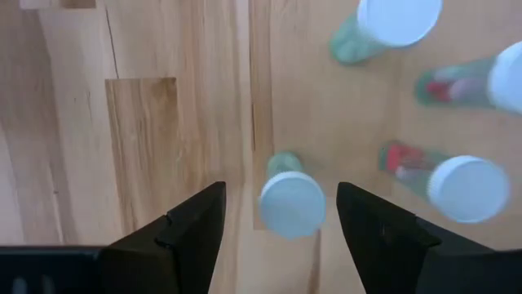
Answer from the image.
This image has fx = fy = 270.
the teal-capped medicine bottles at (451, 182) vert. offset from the gripper's centerline, wrist cam:
0.8 centimetres up
the teal-capped medicine bottles at (451, 182) left-right offset relative to the gripper:
6.5 centimetres to the right
